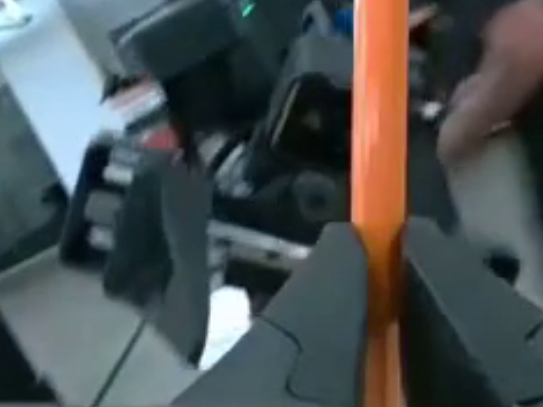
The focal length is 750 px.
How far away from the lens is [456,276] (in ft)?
0.28

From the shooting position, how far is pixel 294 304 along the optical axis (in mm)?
80

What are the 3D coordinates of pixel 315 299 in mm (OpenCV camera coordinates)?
(5, 10, 80)

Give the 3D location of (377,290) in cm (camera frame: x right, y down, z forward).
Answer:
(1.4, 1.1, 9.6)

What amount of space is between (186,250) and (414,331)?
17.3cm

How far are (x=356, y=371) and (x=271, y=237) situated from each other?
9.40 inches

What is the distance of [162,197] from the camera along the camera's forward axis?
270mm

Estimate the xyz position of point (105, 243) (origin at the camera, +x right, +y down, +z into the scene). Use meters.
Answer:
(-0.064, 0.015, 0.294)

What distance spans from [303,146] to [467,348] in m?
0.24

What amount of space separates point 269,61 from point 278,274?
0.10 m

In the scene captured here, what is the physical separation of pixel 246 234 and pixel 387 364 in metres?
0.21

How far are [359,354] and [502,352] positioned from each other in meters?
0.01

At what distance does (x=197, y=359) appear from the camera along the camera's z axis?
22.4cm

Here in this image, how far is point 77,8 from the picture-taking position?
4.91 metres

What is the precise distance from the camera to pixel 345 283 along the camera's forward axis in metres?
0.09

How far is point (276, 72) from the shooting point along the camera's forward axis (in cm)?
34.9

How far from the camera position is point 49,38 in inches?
192.95

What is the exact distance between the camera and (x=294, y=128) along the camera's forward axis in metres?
0.31
